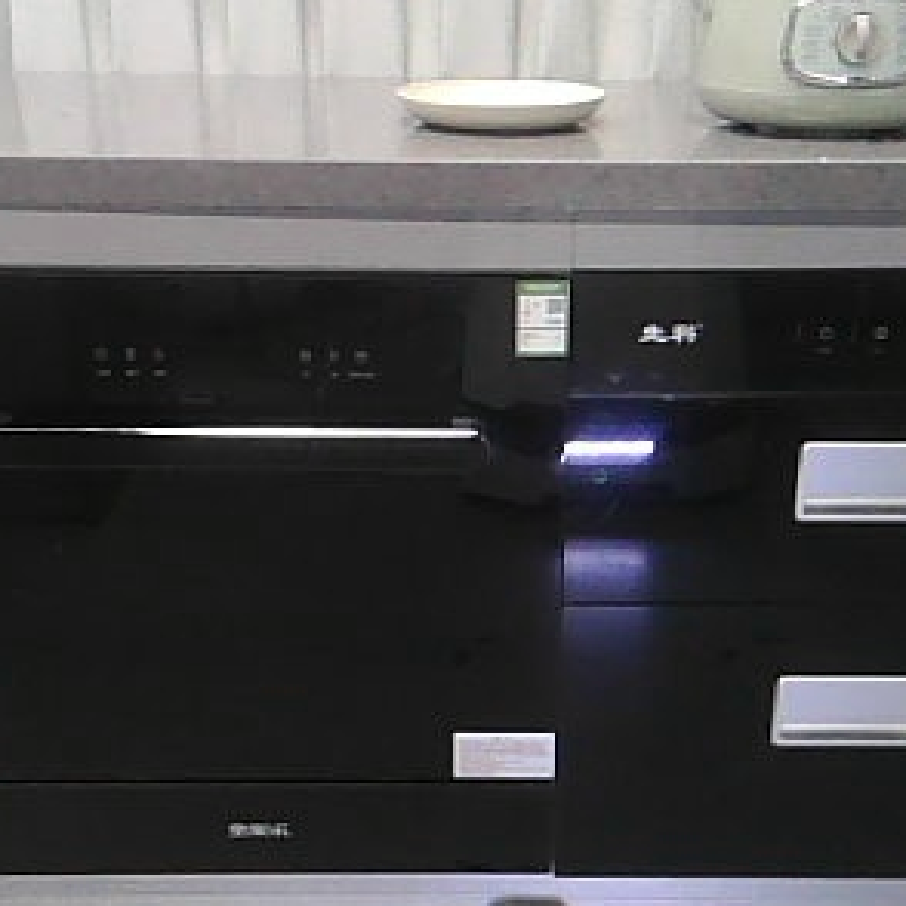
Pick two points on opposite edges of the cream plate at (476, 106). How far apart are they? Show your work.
Real size ≈ 17.1 cm
Edges: (405, 106), (596, 106)
Size in pixels = 596 − 405 = 191 px
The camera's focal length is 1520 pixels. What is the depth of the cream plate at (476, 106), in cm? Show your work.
Distance from the camera = focal length × real size ÷ size in pixels = 1520 × 17.1 ÷ 191 = 136.1 cm
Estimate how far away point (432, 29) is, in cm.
178.5
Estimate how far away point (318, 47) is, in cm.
179.6
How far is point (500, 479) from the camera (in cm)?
135.8
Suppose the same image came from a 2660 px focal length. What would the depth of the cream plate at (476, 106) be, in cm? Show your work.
Distance from the camera = focal length × real size ÷ size in pixels = 2660 × 17.1 ÷ 191 = 238.1 cm
